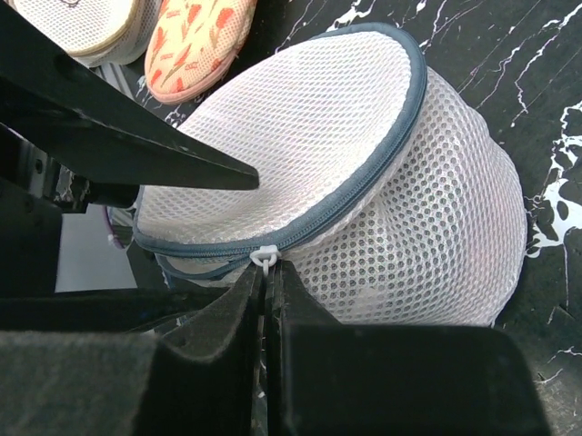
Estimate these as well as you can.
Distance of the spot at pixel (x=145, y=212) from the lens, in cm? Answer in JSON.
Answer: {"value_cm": 17.9}
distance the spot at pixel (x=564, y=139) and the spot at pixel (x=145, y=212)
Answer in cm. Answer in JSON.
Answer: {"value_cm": 21.7}
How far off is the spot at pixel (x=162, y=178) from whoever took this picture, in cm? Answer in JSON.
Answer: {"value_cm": 15.3}
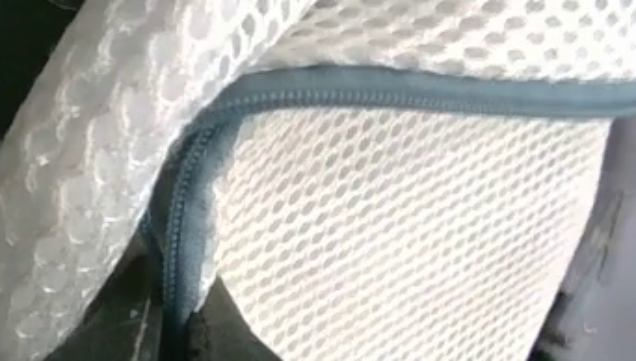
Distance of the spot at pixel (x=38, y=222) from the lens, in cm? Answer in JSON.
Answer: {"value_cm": 8.8}
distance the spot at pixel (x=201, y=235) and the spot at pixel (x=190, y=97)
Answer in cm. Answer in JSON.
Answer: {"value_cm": 2.2}
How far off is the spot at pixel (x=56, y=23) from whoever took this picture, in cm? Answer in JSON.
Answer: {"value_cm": 11.2}
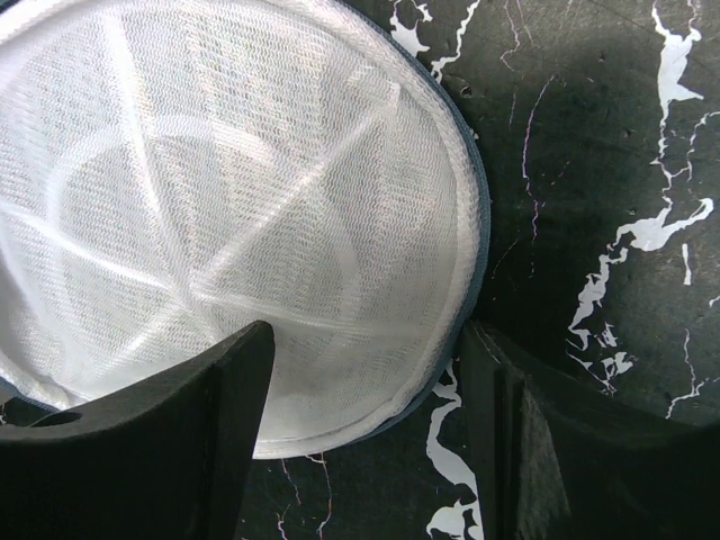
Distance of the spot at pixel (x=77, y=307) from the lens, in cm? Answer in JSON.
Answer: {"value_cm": 15.9}
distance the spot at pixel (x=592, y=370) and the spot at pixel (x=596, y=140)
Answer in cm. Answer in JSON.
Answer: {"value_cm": 6.6}
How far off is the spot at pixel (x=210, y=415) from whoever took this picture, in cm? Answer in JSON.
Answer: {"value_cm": 9.2}
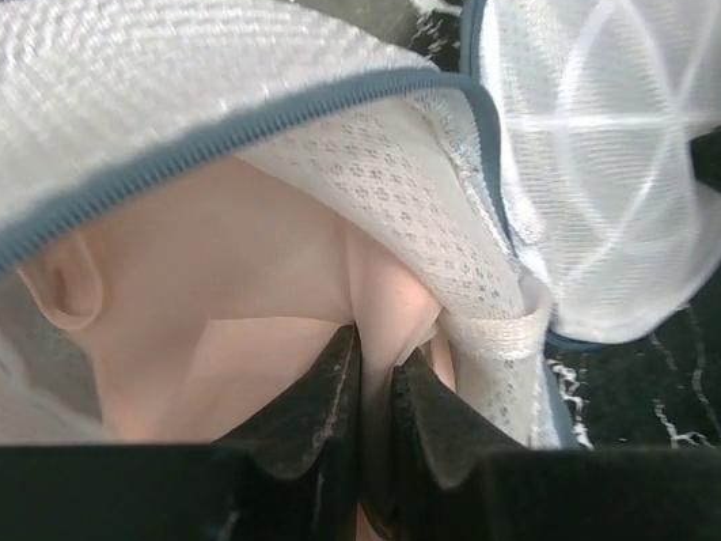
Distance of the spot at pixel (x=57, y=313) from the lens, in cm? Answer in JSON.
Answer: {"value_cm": 16.3}
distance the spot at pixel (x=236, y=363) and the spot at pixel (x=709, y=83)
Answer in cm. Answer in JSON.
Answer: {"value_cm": 19.4}
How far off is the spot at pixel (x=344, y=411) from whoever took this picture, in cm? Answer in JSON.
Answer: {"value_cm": 9.3}
